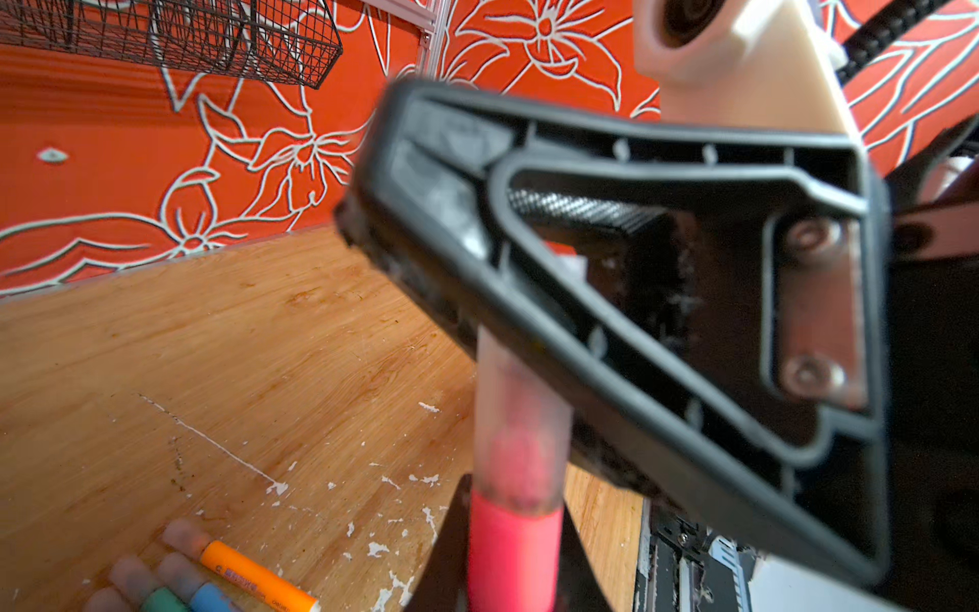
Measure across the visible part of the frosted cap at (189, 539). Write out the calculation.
Real size: about 3.5 cm
Edge pixels: (168, 525), (203, 549)
Apparent size = sqrt((203 - 168)^2 + (549 - 525)^2) = 42 px
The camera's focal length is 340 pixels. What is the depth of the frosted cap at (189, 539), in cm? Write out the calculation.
Distance = focal length * real size / apparent size = 340 * 3.5 / 42 = 28.3 cm
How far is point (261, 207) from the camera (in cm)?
60.7
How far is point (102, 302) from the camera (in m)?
0.408
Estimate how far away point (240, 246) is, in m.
0.576
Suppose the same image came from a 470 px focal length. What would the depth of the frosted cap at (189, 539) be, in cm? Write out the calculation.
Distance = focal length * real size / apparent size = 470 * 3.5 / 42 = 39.2 cm
